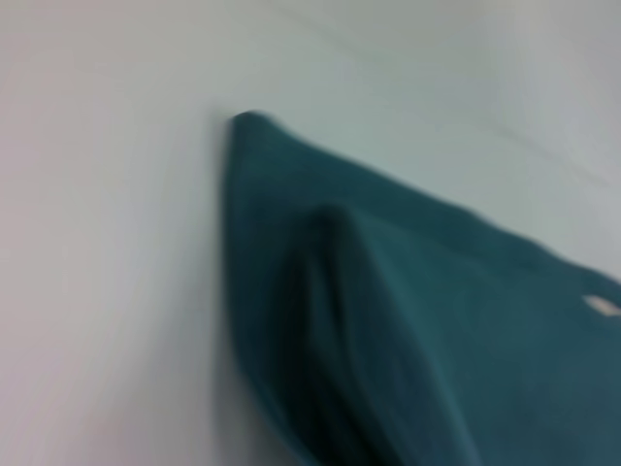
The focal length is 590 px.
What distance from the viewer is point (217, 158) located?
0.29 metres

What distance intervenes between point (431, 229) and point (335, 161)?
0.08 meters

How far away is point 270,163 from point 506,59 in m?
0.39

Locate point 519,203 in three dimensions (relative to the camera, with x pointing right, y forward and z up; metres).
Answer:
(0.167, 0.461, 0.026)

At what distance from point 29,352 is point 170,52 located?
0.17m

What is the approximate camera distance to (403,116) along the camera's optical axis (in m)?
0.42

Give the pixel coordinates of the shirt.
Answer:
(388, 320)

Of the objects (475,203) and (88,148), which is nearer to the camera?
(88,148)

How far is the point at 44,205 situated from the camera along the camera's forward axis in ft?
0.73

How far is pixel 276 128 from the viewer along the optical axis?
0.32 metres

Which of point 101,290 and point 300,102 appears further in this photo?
point 300,102

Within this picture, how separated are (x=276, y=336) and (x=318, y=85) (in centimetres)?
17.9

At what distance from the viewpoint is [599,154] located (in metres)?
0.63

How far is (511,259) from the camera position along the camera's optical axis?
1.340 ft

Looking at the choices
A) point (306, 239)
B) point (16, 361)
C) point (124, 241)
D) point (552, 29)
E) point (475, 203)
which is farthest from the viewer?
point (552, 29)

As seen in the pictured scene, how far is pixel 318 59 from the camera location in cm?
38.4

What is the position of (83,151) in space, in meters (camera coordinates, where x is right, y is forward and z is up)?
(-0.090, 0.243, 0.035)

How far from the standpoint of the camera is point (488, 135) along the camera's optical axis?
48.5 centimetres
